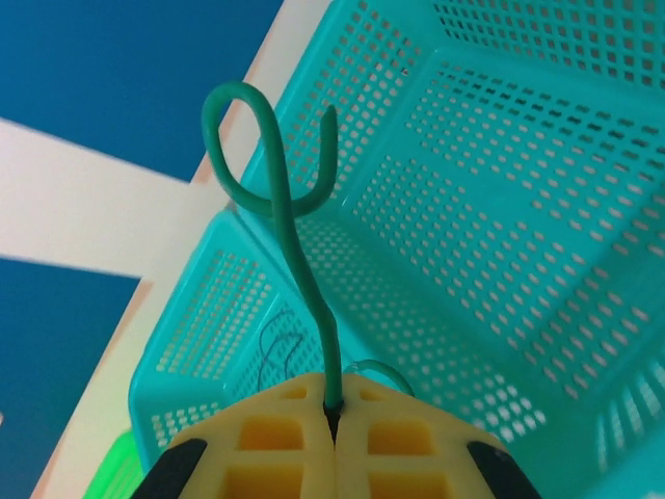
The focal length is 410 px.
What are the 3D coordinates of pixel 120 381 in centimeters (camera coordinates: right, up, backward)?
(-26.8, -16.7, -51.6)

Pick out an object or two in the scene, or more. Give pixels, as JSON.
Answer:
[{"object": "short green cable", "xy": [308, 282]}]

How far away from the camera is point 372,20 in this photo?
351mm

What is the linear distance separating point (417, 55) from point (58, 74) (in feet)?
0.987

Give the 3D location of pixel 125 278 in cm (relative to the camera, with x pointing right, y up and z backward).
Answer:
(-22.1, -3.1, -43.7)

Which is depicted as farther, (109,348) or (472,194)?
(109,348)

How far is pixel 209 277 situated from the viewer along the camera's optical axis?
1.404 ft

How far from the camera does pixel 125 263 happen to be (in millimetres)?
427

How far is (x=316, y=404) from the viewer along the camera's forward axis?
7.5cm

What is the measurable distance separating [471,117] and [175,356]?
39.0 centimetres

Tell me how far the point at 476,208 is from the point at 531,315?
0.093m

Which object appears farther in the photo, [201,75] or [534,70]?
[201,75]

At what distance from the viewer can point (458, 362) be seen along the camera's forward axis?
0.273 m

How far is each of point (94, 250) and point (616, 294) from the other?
17.32 inches

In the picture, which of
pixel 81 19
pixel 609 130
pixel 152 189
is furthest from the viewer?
pixel 152 189

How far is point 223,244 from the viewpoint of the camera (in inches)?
16.34

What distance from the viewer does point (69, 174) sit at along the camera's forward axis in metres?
0.352

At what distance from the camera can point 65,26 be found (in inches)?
11.64
